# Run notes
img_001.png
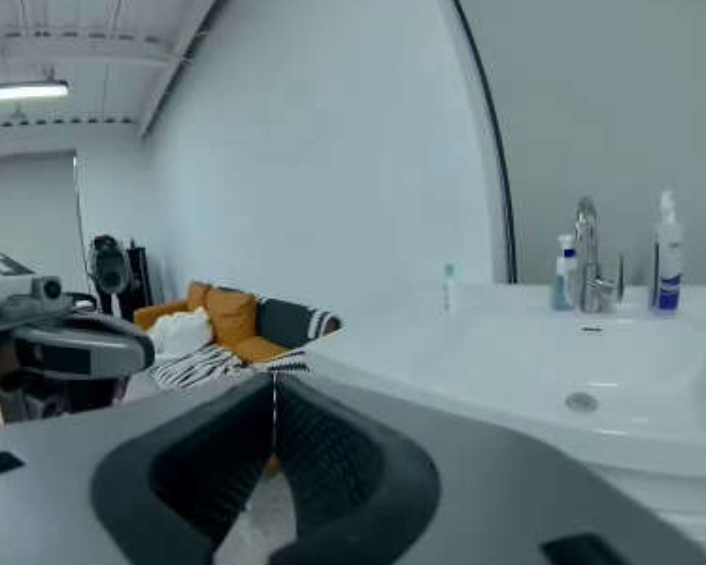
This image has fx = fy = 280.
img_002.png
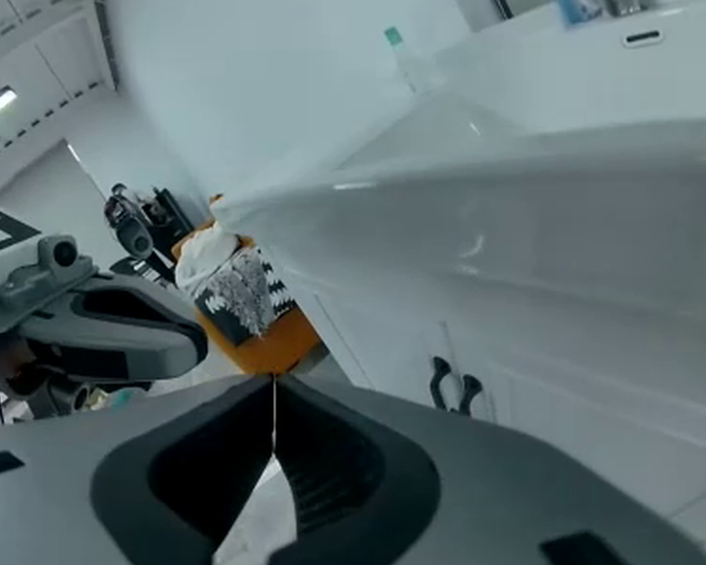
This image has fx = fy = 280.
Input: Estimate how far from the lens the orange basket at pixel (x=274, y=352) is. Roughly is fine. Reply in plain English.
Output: 886 mm from the camera.
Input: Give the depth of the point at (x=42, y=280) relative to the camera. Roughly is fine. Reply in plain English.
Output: Around 113 mm.
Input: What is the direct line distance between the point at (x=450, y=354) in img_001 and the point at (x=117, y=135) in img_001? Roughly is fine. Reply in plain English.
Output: Straight line: 4354 mm.
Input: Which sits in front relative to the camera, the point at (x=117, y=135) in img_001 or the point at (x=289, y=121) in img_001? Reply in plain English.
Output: The point at (x=289, y=121) in img_001 is closer.
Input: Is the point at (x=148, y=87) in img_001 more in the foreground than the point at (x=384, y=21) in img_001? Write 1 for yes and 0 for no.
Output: 0
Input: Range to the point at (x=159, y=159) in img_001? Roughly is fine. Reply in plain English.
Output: About 2568 mm.
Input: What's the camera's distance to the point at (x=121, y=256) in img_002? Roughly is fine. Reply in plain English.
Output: Approximately 3028 mm.
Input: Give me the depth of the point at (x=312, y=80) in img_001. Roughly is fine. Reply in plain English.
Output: Depth: 991 mm.
